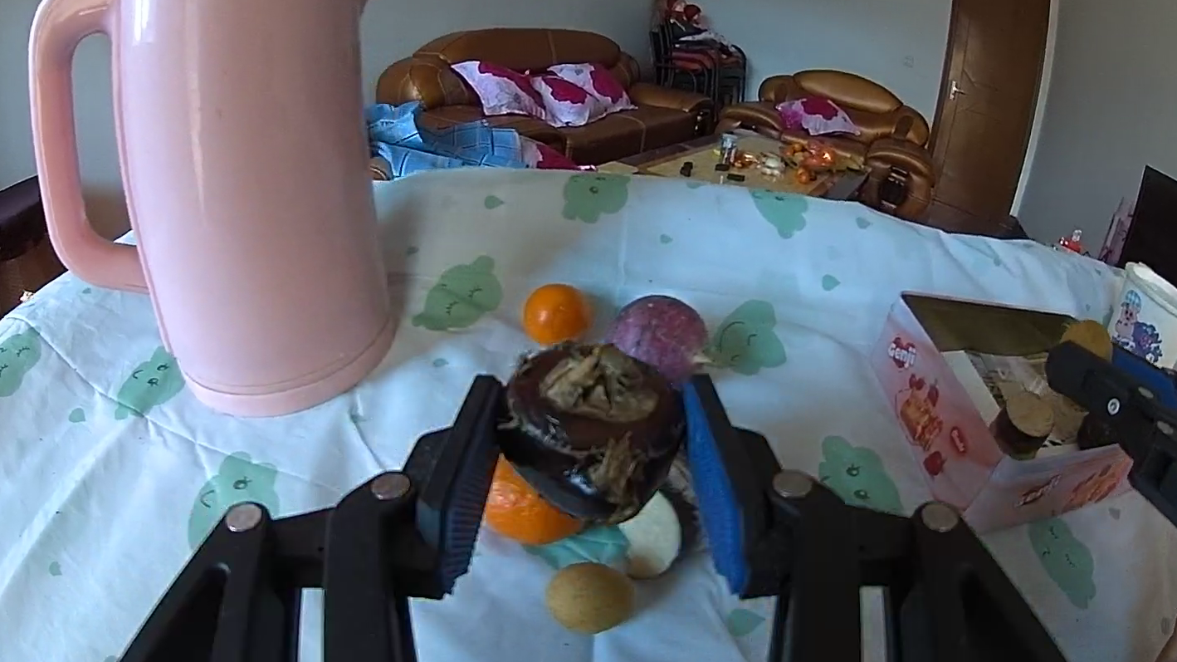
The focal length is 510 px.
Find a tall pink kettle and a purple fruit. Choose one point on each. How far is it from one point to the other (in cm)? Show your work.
Tall pink kettle: pixel (230, 16), depth ≈ 14.4 cm
Purple fruit: pixel (658, 331), depth ≈ 23.4 cm
Difference in the image plane ≈ 21.4 cm
Depth difference = 23.4 - 14.4 = 9.0 cm
Total distance = √(difference in the image plane² + depth difference²) = √(21.4² + 9.0²) = 23.2 cm
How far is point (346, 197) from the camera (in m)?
0.221
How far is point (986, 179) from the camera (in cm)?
327.4
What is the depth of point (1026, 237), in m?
2.902
